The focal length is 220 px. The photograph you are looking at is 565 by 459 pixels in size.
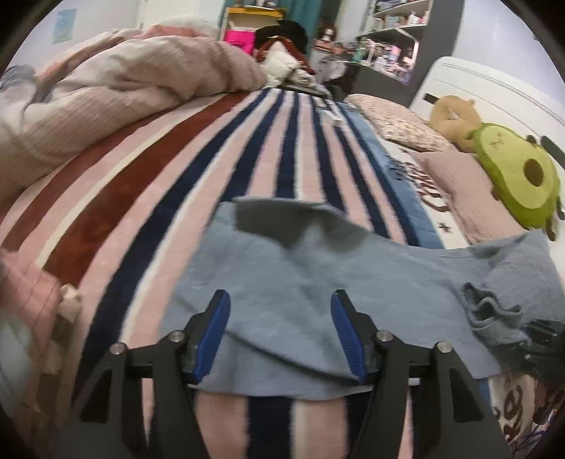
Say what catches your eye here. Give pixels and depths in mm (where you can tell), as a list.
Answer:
- bunched pink duvet (116, 95)
- avocado plush (519, 180)
- white headboard (487, 88)
- bunched waistband (491, 311)
- striped bed blanket (212, 169): 304 mm

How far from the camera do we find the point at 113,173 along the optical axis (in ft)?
0.819

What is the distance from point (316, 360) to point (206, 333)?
10.1cm

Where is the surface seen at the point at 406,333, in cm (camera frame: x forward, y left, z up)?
(17.4, -12.6, -9.6)

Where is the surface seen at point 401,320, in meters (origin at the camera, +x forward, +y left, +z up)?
(0.184, -0.123, -0.085)

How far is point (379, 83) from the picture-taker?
3.167ft

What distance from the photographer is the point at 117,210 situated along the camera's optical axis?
0.677ft

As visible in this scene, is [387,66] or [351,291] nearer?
[351,291]

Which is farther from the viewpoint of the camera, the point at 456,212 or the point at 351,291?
the point at 456,212

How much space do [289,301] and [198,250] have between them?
95 millimetres

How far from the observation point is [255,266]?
0.182 meters

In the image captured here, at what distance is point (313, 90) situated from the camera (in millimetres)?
1464

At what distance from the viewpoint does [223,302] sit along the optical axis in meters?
0.101

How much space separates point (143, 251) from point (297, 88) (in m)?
1.746

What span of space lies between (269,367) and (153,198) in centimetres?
22.7

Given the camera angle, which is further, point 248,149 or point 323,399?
point 248,149

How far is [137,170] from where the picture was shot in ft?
0.873

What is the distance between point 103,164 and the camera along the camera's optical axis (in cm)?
26.0
